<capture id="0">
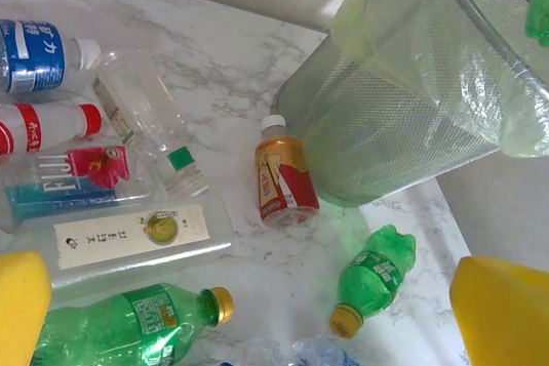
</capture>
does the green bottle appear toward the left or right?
left

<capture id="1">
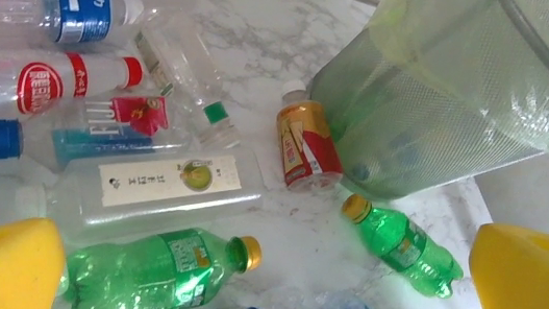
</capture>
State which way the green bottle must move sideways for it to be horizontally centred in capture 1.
left

